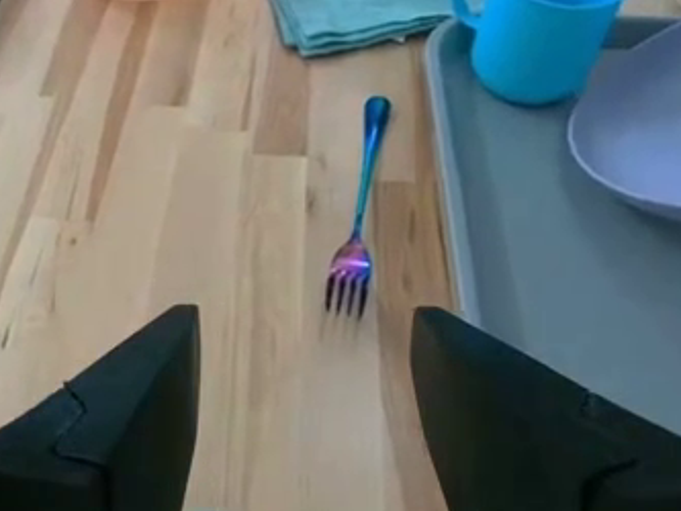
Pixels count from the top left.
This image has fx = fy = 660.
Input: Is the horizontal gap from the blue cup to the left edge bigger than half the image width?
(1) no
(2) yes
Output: 2
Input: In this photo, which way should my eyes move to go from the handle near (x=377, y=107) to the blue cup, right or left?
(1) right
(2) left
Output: 1
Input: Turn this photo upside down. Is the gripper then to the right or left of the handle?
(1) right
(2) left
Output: 1
